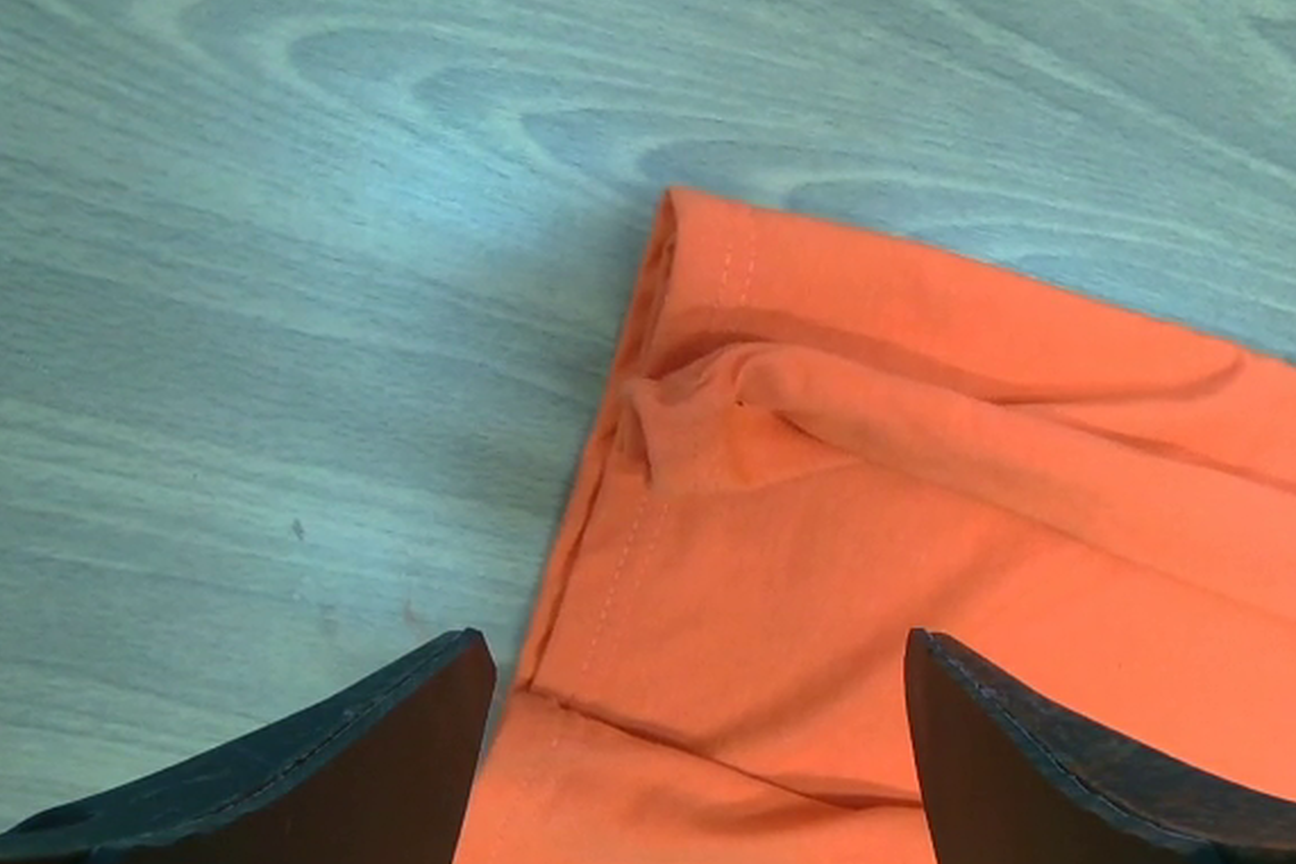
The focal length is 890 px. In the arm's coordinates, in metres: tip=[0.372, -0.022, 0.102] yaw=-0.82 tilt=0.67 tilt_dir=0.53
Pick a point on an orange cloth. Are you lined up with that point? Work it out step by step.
Orange cloth: at (868, 436)
Going straight down, the gripper lands at: (650, 537)
Offset right in the image ≈ 0.056 m
Offset up in the image ≈ 0.025 m
Image right, in the arm's axes = (cos(yaw), sin(yaw)) = (cos(-0.82), sin(-0.82)) = (0.682, -0.731)
Image up, in the arm's axes = (-sin(yaw), cos(yaw)) = (0.731, 0.682)
Move = offset right * image right + offset up * image up = 0.056 * (0.682, -0.731) + 0.025 * (0.731, 0.682) = (0.056, -0.024) m
Goal = tip + move = (0.372, -0.022) + (0.056, -0.024) = (0.428, -0.046) m
Length of the move = sqrt(0.056^2 + (-0.024)^2) = 0.061 m
Lined up (within 0.02 m)? 0.061 >= 0.02, so no
